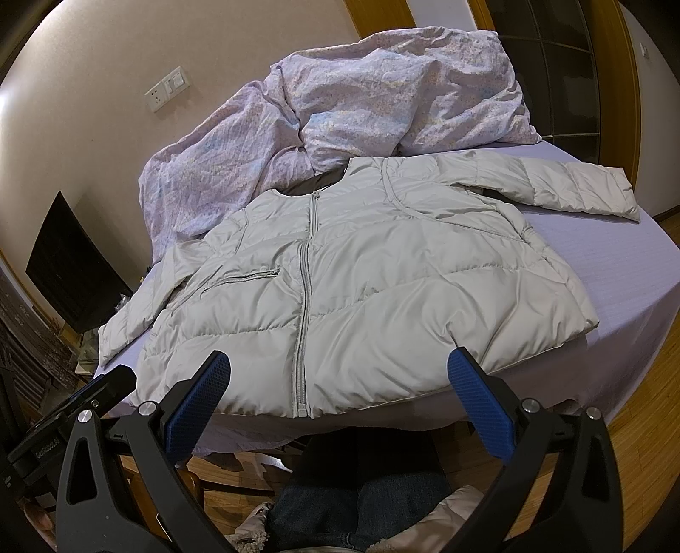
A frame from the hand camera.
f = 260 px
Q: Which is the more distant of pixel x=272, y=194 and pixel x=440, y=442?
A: Pixel x=440, y=442
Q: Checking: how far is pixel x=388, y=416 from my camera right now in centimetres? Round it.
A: Approximately 20 centimeters
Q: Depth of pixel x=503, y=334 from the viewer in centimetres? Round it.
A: Approximately 17 centimeters
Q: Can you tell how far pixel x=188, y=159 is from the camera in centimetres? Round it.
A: Approximately 57 centimeters
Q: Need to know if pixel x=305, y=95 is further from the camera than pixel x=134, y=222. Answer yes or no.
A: No
